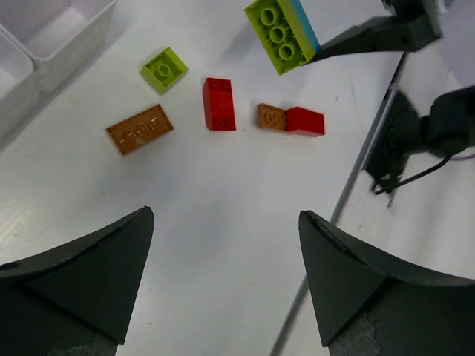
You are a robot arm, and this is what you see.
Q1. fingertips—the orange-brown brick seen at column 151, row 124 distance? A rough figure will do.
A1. ~20 cm.

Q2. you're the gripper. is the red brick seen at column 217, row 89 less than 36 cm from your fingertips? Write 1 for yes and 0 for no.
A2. 1

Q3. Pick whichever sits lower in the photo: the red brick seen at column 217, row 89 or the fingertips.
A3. The fingertips.

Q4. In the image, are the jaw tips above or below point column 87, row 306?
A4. Above.

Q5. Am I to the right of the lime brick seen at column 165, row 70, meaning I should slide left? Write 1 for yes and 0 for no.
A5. 1

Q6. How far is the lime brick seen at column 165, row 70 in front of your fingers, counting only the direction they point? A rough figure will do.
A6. ~21 cm.

